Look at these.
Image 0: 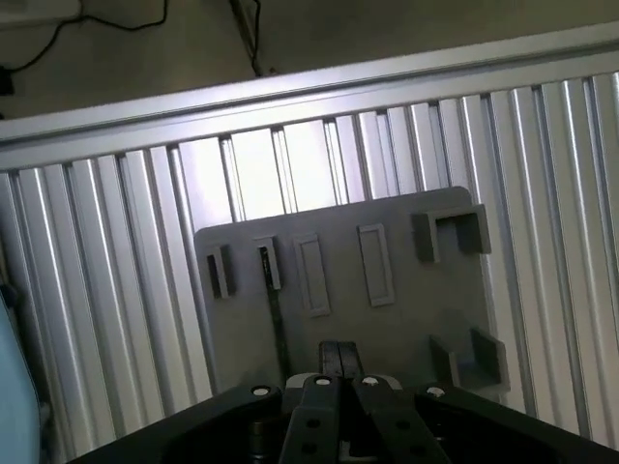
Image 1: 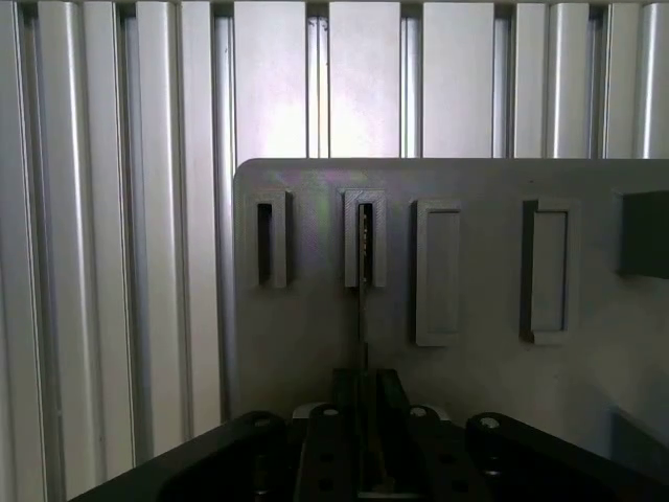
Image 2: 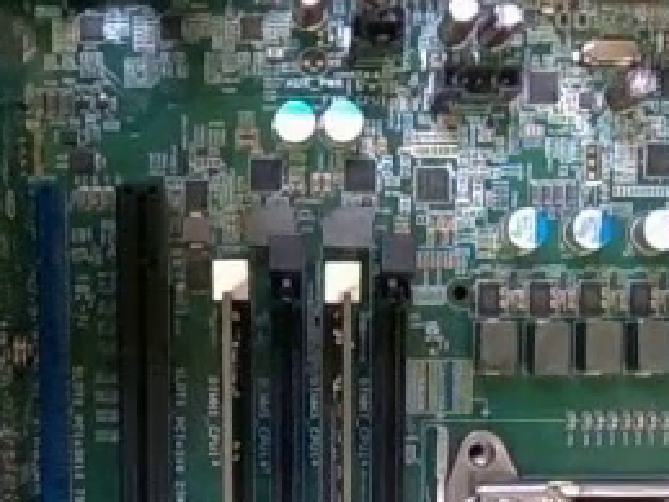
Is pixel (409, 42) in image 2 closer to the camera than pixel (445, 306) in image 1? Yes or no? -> No.
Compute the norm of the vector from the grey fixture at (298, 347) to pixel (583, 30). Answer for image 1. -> 7.1 in.
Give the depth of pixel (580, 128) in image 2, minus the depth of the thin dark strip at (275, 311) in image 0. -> -2.8 in.
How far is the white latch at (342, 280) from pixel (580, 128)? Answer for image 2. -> 2.3 in.
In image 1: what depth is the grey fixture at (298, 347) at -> 6.8 in.
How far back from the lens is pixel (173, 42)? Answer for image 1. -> 6.7 in.
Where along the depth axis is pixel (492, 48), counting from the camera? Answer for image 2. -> 8.1 in.
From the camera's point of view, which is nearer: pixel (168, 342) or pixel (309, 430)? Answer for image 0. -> Pixel (309, 430).
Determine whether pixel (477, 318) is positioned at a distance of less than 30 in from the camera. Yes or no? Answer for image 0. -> Yes.
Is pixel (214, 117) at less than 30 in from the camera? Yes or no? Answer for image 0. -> Yes.
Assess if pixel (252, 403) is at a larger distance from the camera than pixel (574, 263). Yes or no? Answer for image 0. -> No.
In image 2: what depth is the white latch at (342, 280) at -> 7.5 in.
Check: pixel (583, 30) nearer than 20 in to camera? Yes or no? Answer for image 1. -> Yes.
